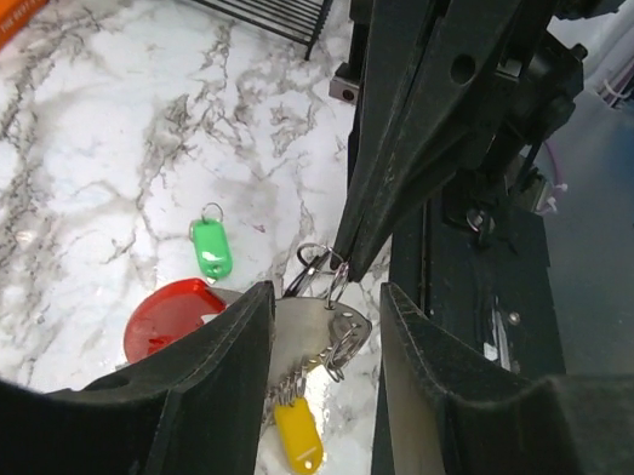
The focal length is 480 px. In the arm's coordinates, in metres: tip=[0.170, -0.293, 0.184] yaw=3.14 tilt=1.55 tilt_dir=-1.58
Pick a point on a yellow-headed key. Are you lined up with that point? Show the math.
Yellow-headed key: at (296, 424)
Where the gripper would land if lowered straight down: (242, 440)
Offset right in the image ≈ 0.027 m
Offset up in the image ≈ 0.006 m
Image right, in the arm's axes = (cos(yaw), sin(yaw)) = (cos(3.14), sin(3.14)) = (-1.000, 0.002)
Image up, in the arm's axes = (-sin(yaw), cos(yaw)) = (-0.002, -1.000)
Move = offset right × image right + offset up × image up = 0.027 × (-1.000, 0.002) + 0.006 × (-0.002, -1.000) = (-0.027, -0.006) m
Goal = tip + move = (0.170, -0.293) + (-0.027, -0.006) = (0.143, -0.299) m
Distance to move = √((-0.027)² + (-0.006)²) = 0.028 m
Lined up (within 0.02 m)? 0.028 ≥ 0.02, so no
